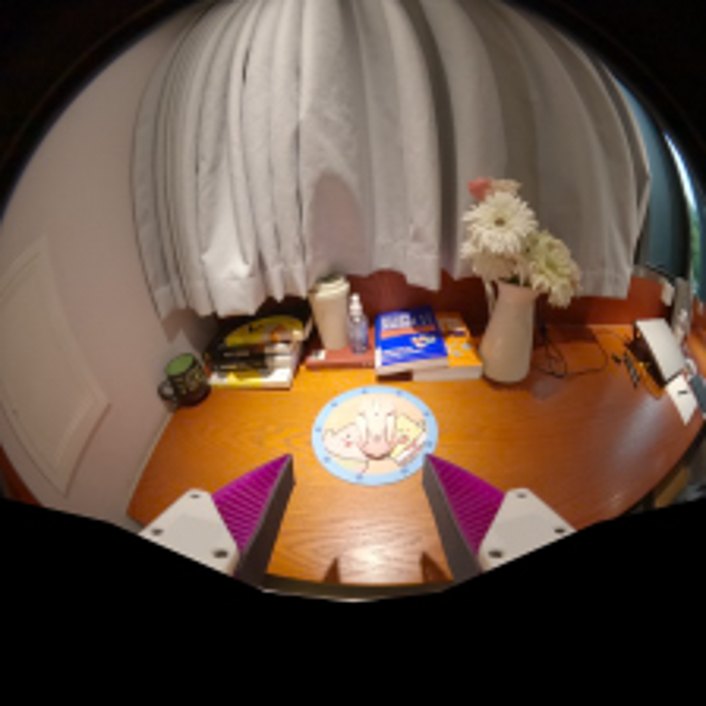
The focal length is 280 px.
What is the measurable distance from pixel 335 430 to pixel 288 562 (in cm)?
25.0

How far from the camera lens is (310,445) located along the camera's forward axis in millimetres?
457

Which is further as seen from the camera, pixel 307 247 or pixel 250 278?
pixel 307 247

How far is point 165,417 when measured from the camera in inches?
20.56

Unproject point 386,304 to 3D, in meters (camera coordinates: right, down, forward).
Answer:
(0.083, -0.122, 0.692)

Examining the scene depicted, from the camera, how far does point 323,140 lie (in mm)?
354

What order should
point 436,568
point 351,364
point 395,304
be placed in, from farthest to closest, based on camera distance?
point 395,304 → point 351,364 → point 436,568

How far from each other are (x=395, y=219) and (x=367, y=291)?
20.0cm

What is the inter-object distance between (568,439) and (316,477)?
0.460 m

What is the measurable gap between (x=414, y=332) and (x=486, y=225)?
0.306 metres

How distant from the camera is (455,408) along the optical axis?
1.596ft

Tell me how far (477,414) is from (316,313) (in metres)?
0.384

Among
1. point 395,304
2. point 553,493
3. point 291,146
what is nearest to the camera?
point 553,493

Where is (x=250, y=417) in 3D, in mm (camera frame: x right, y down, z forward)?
(-209, 133, 523)

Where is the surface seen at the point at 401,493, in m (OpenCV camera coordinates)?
(0.072, 0.209, 0.367)

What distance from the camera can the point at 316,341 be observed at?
26.41 inches

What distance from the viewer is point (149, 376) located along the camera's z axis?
0.484 meters

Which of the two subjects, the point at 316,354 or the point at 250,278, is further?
the point at 316,354

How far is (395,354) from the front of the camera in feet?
1.819

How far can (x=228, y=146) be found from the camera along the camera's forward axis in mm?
331

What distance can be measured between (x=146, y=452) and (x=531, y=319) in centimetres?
84.3

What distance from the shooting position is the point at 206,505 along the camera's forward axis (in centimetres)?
8.7

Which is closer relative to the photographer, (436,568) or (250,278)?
(436,568)
